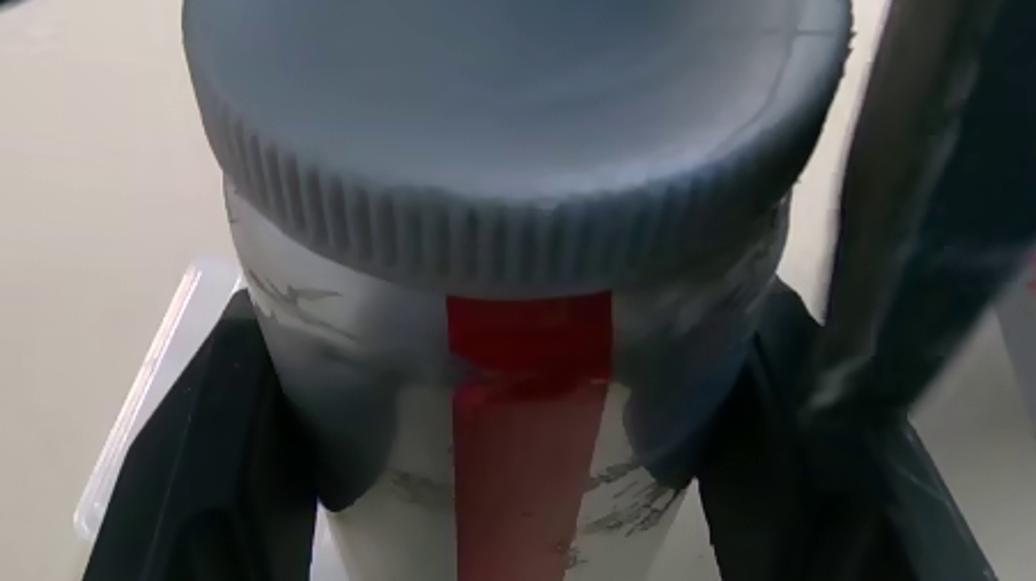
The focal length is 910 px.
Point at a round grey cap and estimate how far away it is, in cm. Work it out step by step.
Location: (520, 65)
Edges: (187, 56), (844, 56)
Apparent span = 844 − 187 = 657 px
Physical span ≈ 4.9 cm
Distance from the camera = focal length × physical span ÷ apparent span = 910 × 4.9 ÷ 657 = 6.8 cm
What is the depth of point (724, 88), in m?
0.064
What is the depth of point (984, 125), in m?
0.064
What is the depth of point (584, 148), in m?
0.061
